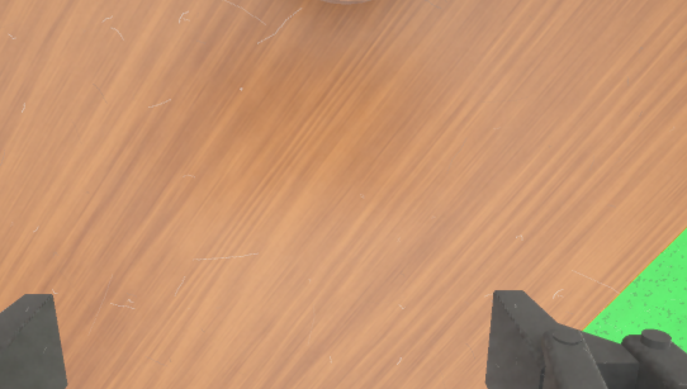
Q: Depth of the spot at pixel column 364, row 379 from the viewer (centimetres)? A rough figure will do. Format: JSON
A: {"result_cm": 24}
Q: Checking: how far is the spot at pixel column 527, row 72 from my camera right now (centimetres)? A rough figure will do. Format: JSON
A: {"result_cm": 21}
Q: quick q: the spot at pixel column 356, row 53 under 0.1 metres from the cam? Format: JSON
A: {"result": false}
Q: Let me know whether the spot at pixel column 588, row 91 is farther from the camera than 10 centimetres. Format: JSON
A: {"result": true}
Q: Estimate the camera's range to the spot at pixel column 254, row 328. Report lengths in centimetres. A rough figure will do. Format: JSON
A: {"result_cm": 23}
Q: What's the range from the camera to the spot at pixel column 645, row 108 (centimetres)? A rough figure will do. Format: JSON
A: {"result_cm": 22}
